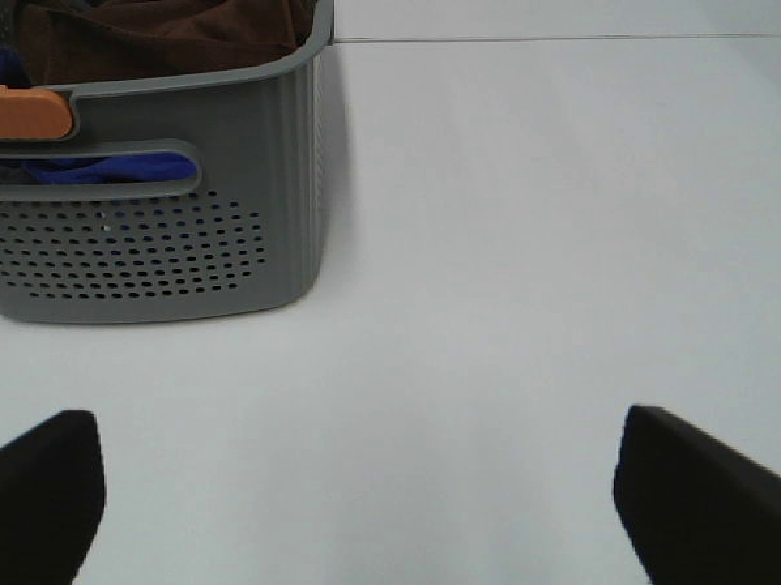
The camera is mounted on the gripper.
> Looking down the gripper's axis, how far ahead of the tips is the grey perforated basket at (141, 248) in millimetres?
about 260 millimetres
> How far do I shift left or right to line up with the grey perforated basket at (141, 248) in millimetres?
left by 124 millimetres
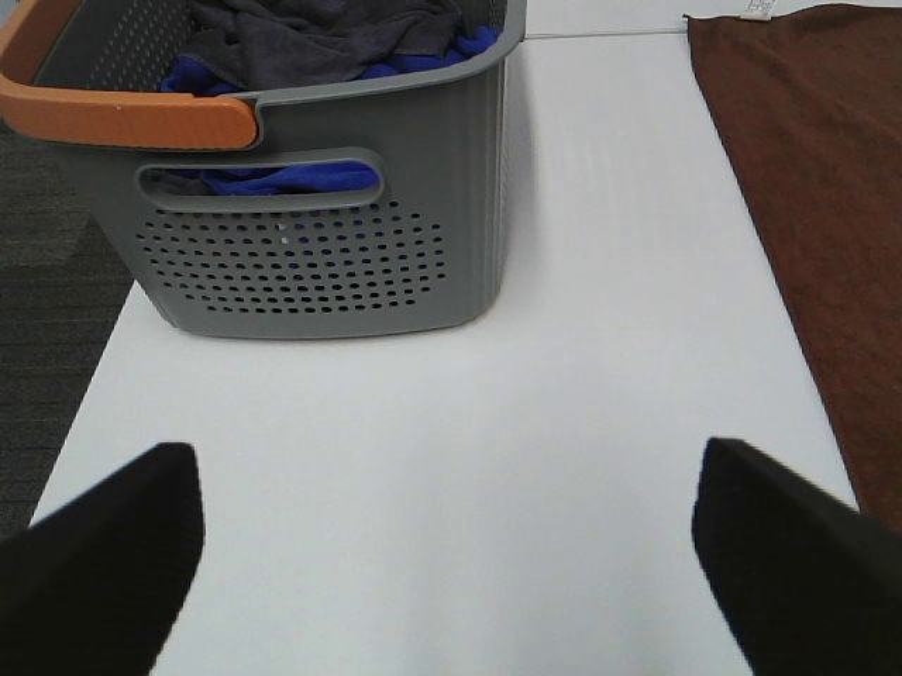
> Looking down the gripper's axis, how far ahead of the tips is the orange handle at (127, 121) in millimetres?
about 219 millimetres
> How far do I shift left or right to line up with the orange handle at (127, 121) in millimetres?
left by 138 millimetres
